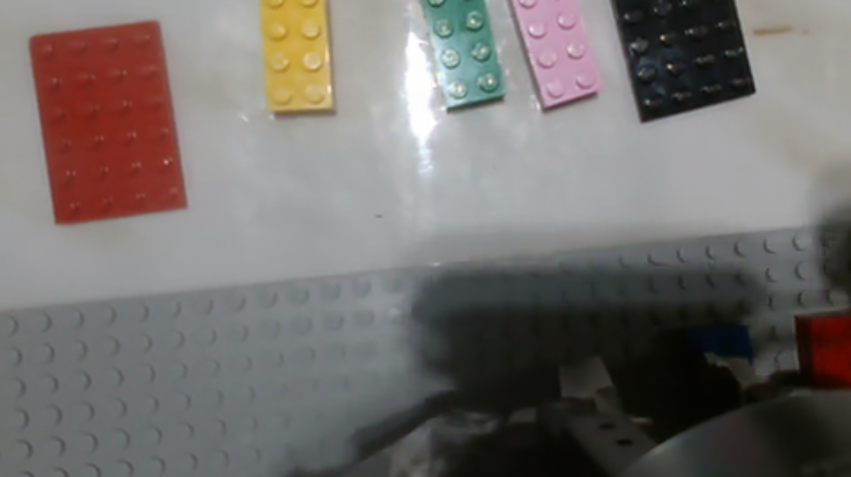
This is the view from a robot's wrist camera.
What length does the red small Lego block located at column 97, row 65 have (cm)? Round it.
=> 5 cm
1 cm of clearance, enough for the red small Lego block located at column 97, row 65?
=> no
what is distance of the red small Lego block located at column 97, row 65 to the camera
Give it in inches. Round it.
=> 8 in
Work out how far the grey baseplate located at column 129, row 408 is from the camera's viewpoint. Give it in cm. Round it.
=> 21 cm
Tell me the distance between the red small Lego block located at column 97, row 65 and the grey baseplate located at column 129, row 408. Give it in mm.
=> 88 mm
